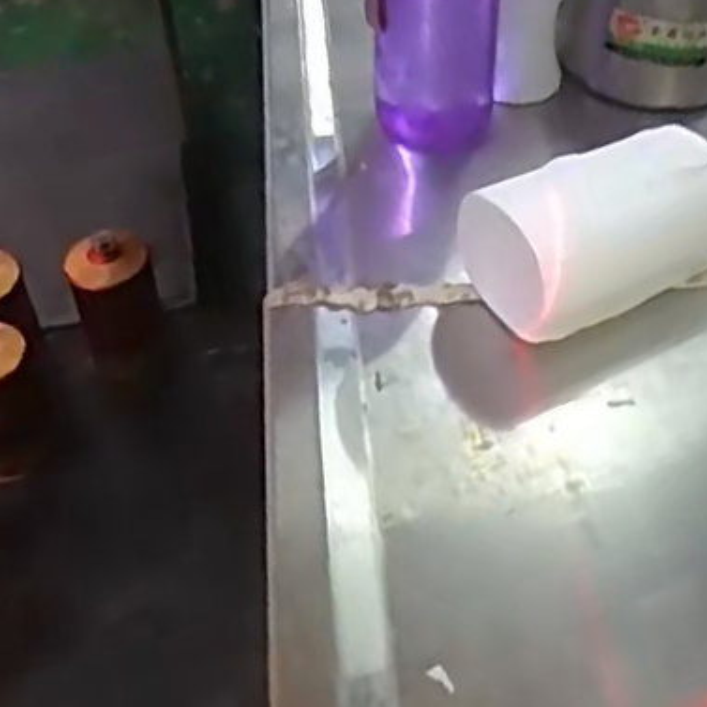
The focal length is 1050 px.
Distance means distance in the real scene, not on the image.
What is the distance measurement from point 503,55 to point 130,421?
75.4cm

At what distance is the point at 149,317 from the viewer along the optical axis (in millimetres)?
1357

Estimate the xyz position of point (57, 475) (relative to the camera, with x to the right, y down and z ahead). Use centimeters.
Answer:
(-31.4, 12.6, 120.3)

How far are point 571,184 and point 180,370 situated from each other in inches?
32.94

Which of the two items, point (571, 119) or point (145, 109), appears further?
point (145, 109)

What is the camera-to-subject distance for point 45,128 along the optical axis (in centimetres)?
149.4

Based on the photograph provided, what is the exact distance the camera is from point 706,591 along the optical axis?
21.21 inches

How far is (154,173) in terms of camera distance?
1491 millimetres

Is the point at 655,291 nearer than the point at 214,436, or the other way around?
the point at 655,291

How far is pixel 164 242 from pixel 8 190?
23.0 cm

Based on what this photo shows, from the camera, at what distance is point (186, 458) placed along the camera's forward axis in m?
1.207

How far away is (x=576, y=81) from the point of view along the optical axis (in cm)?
64.3

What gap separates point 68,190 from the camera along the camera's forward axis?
60.00 inches

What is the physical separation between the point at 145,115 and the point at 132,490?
1.766 feet

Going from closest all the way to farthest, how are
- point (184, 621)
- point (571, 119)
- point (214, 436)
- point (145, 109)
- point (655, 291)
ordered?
1. point (655, 291)
2. point (571, 119)
3. point (184, 621)
4. point (214, 436)
5. point (145, 109)

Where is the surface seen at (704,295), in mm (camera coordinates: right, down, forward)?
(184, -30, 532)

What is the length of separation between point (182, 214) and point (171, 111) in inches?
5.90

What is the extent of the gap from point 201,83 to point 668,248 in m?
1.540

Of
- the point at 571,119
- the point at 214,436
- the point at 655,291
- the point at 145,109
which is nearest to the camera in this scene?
the point at 655,291

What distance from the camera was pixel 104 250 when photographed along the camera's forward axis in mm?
1145

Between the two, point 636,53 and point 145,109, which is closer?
point 636,53

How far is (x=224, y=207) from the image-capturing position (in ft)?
5.594

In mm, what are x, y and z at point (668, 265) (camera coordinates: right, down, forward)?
(157, -44, 508)
